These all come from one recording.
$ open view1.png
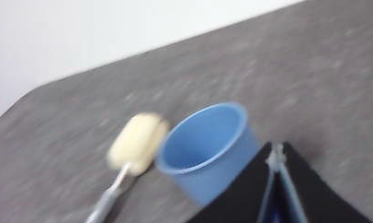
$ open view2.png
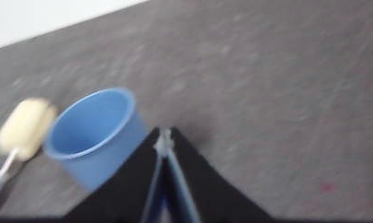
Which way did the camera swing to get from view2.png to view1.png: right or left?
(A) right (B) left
B
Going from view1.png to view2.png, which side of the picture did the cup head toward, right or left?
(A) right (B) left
B
